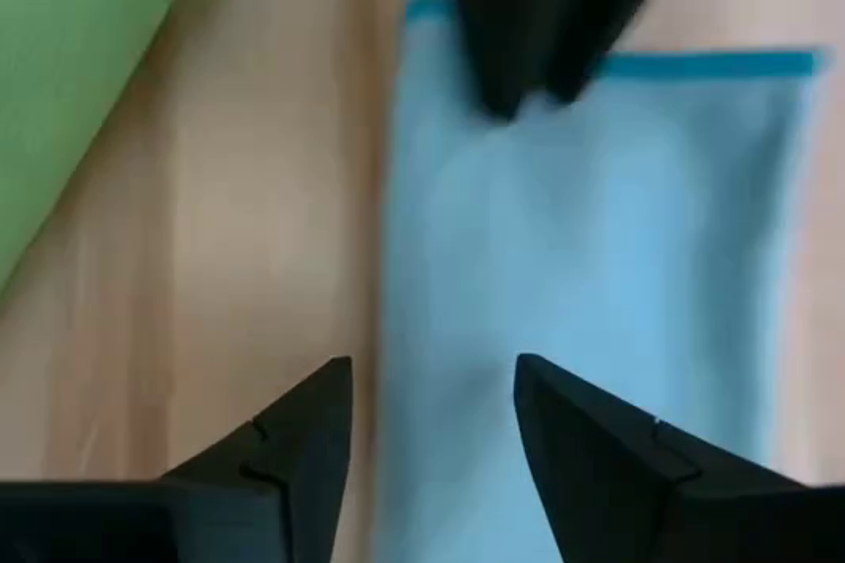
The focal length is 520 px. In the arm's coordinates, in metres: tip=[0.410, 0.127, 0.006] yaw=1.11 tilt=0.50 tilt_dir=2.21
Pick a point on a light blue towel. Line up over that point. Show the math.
Light blue towel: pixel (590, 219)
Where the gripper would land: (410, 370)
Gap right in the picture ~ 0.052 m
Gap up in the picture ~ 0.040 m
Picture right, in the arm's axes = (cos(yaw), sin(yaw)) = (cos(1.11), sin(1.11)) = (0.445, 0.896)
Picture up, in the arm's axes = (-sin(yaw), cos(yaw)) = (-0.896, 0.445)
Move = gap right * picture right + gap up * picture up = 0.052 * (0.445, 0.896) + 0.040 * (-0.896, 0.445) = (-0.013, 0.064) m
Goal = tip + move = (0.410, 0.127) + (-0.013, 0.064) = (0.397, 0.191) m
Distance to move = sqrt((-0.013)**2 + 0.064**2) = 0.065 m
Lined up to begin with (within 0.02 m)? 0.065 >= 0.02, so no
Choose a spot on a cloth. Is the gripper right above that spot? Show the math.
Cloth: pixel (2, 76)
Where the gripper would land: (410, 370)
Gap right in the picture ~ -0.079 m
Gap up in the picture ~ 0.051 m
Picture right, in the arm's axes = (cos(yaw), sin(yaw)) = (cos(1.11), sin(1.11)) = (0.445, 0.896)
Picture up, in the arm's axes = (-sin(yaw), cos(yaw)) = (-0.896, 0.445)
Move = gap right * picture right + gap up * picture up = -0.079 * (0.445, 0.896) + 0.051 * (-0.896, 0.445) = (-0.081, -0.048) m
Goal = tip + move = (0.410, 0.127) + (-0.081, -0.048) = (0.329, 0.079) m
Distance to move = sqrt((-0.081)**2 + (-0.048)**2) = 0.094 m
Lined up (within 0.02 m)? 0.094 >= 0.02, so no
